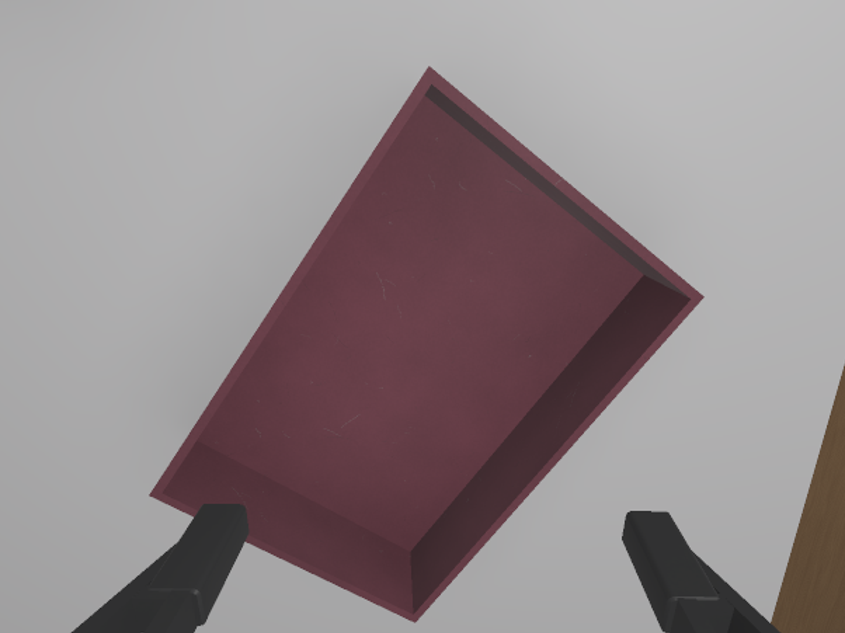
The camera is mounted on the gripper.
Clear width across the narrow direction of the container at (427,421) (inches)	3.6 inches
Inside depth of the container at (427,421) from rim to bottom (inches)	1.3 inches
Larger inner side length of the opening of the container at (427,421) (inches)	5.4 inches
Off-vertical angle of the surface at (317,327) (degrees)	90 deg
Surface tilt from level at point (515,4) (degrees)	0 deg
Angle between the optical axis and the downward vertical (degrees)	17 deg
